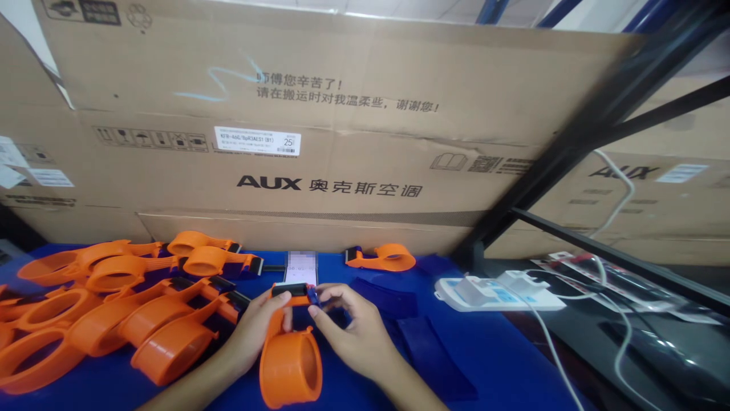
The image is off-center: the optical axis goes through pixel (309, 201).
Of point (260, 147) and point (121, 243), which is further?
point (121, 243)

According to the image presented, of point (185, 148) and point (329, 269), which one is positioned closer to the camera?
point (185, 148)

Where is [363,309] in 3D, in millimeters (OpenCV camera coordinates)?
(71, 189, 241)

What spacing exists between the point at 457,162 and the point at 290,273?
46.7cm

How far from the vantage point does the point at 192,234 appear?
0.466 meters

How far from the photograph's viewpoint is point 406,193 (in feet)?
1.295

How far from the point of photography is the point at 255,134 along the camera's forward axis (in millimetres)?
311

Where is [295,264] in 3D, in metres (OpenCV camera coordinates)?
(-0.035, 0.208, 0.457)

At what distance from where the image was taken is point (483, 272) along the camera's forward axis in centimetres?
47.6

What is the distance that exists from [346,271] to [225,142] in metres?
0.449

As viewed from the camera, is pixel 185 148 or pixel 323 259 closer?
pixel 185 148

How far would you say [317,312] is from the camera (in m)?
0.257

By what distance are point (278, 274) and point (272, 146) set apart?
1.211ft

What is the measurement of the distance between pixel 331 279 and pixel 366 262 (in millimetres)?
103

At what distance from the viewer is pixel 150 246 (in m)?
0.463

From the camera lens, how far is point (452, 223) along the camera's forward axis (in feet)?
1.505

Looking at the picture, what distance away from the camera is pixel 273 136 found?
313 millimetres

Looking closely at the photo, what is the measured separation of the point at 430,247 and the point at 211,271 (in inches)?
22.33

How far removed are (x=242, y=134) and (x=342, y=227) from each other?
0.345 meters

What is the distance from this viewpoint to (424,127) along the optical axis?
0.310m

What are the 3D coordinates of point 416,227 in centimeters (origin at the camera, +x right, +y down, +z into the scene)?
(27.3, 8.7, 46.4)
